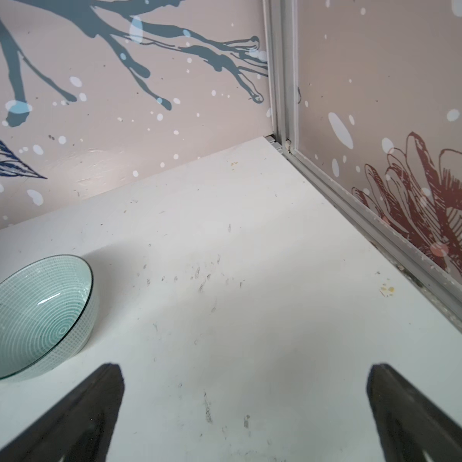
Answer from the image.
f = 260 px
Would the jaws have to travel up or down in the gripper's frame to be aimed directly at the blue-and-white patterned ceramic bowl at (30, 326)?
down
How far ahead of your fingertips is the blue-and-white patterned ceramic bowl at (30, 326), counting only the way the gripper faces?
128 millimetres
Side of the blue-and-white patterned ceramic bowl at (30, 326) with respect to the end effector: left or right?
left
